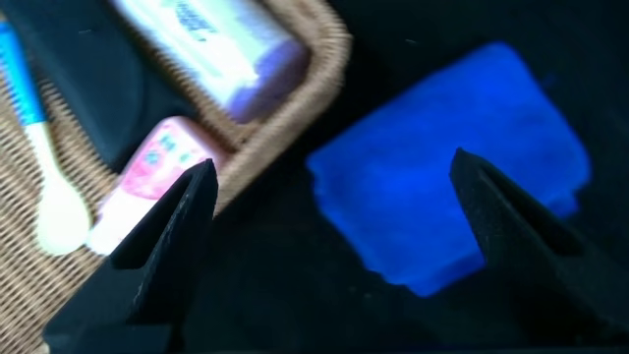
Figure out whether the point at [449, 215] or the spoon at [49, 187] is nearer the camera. The point at [449, 215]
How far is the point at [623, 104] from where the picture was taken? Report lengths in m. 0.221 metres
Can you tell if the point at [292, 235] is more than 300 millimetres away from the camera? No
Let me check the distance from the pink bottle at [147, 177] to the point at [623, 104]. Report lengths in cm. 33.4 centimetres
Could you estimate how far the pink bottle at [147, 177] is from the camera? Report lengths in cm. 21.5 centimetres
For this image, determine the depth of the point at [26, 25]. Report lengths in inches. 8.3 inches
